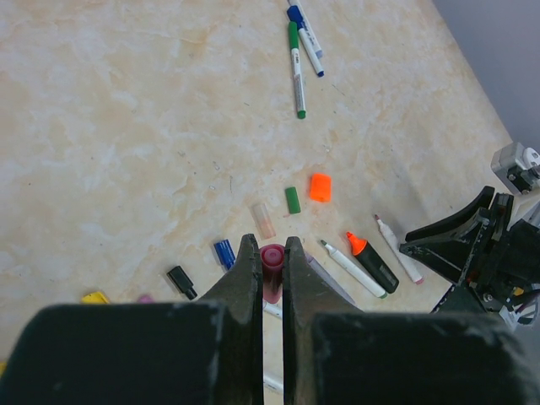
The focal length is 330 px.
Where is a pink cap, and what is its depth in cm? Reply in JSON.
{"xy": [272, 253], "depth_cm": 12.2}
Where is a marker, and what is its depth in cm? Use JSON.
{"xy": [336, 255], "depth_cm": 39.1}
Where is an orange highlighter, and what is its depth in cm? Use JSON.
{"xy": [364, 253], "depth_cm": 40.2}
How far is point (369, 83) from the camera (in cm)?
50.6
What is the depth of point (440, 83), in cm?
59.6
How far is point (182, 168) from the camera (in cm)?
34.0
